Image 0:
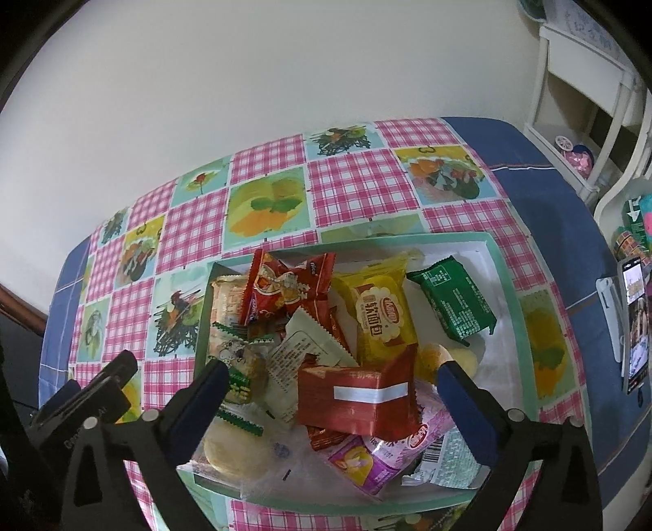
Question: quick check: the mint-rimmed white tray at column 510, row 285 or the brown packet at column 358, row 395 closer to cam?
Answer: brown packet

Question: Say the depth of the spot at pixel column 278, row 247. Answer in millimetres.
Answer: 280

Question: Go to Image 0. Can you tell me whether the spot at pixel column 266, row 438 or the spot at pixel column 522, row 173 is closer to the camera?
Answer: spot at pixel column 266, row 438

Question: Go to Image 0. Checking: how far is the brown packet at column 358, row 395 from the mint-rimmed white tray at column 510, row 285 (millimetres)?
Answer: 169

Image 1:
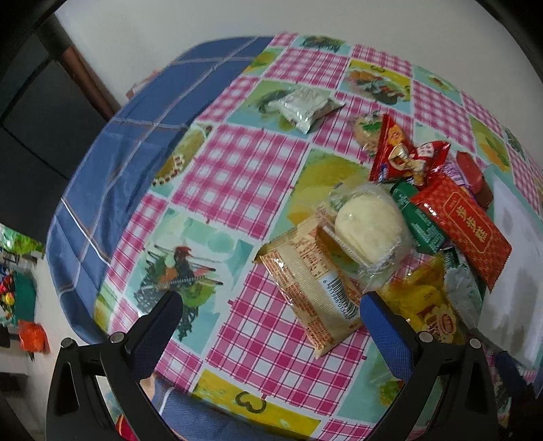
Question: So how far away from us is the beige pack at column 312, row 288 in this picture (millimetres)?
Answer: 140

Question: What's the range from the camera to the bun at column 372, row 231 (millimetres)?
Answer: 139

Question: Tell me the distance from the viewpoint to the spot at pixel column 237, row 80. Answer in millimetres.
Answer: 283

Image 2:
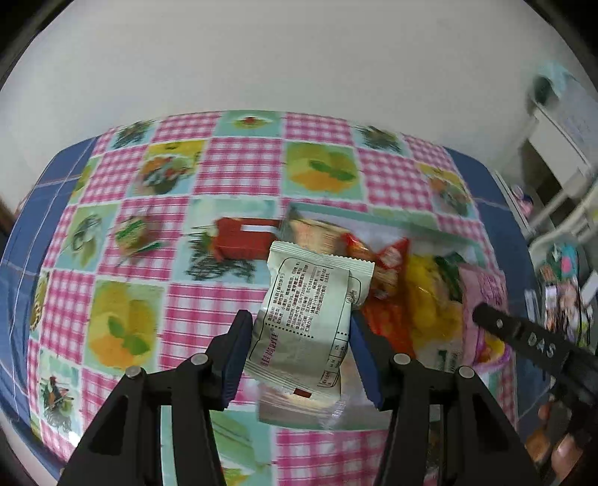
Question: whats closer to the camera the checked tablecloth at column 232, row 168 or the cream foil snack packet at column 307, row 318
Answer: cream foil snack packet

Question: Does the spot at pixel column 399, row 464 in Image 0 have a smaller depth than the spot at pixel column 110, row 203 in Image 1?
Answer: Yes.

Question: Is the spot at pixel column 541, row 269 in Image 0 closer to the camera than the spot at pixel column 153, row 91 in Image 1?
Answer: Yes.

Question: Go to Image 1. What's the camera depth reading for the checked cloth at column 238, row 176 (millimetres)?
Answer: 218

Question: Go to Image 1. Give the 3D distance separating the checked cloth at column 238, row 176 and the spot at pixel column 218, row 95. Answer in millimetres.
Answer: 179

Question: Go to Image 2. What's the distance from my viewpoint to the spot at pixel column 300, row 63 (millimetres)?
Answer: 294

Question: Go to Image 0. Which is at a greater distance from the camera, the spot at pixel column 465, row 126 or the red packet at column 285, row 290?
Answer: spot at pixel column 465, row 126

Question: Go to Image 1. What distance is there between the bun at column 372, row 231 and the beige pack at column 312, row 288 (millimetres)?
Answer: 60

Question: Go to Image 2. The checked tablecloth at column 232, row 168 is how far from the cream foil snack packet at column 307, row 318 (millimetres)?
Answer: 270

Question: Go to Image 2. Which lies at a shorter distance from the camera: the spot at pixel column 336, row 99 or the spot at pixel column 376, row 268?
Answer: spot at pixel column 376, row 268

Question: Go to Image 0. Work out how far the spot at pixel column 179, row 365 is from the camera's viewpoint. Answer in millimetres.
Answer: 237

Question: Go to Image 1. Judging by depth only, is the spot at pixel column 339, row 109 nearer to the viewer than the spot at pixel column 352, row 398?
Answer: No.

